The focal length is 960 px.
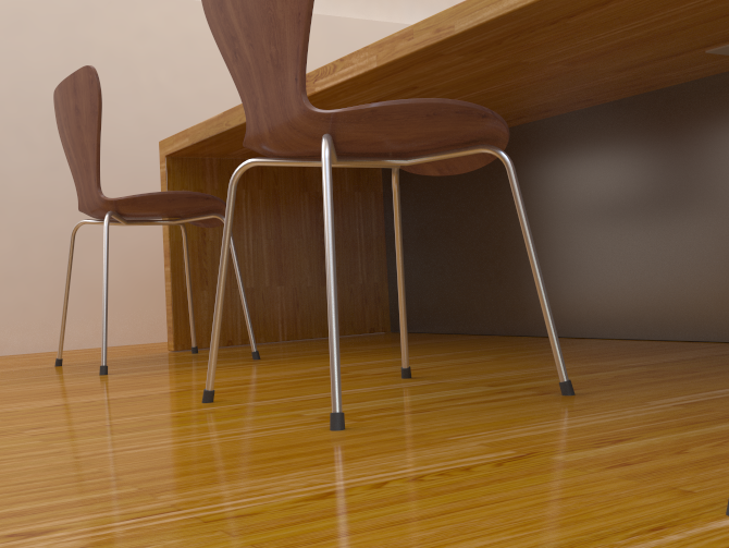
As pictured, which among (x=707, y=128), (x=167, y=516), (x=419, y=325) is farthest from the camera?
(x=419, y=325)

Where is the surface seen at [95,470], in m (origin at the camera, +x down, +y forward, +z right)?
(0.19, 0.97, -0.26)

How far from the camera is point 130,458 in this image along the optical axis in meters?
1.03

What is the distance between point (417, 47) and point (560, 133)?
0.85 m

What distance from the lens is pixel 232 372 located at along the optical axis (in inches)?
78.6

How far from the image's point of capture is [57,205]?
318cm

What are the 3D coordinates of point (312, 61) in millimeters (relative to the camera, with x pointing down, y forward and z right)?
(-814, 3676, -198)

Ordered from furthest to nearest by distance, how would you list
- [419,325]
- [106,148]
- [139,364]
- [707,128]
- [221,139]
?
[106,148]
[419,325]
[221,139]
[139,364]
[707,128]

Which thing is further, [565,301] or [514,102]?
[565,301]

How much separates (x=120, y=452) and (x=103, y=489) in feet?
0.65

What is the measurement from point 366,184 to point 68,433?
196cm

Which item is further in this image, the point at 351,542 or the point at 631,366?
the point at 631,366

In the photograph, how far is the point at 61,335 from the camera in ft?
8.07

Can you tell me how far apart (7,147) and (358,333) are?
1.27 m

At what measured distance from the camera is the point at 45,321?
3151 millimetres

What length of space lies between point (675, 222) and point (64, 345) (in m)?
2.01

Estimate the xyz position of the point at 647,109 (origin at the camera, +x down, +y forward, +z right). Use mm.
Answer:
(-370, 2140, 638)

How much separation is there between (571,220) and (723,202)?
1.50 feet

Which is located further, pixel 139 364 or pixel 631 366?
pixel 139 364

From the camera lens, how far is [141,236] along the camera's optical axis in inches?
131

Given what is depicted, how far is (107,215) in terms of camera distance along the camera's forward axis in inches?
86.5

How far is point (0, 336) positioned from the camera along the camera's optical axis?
121 inches

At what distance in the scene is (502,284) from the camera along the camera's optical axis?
262 centimetres
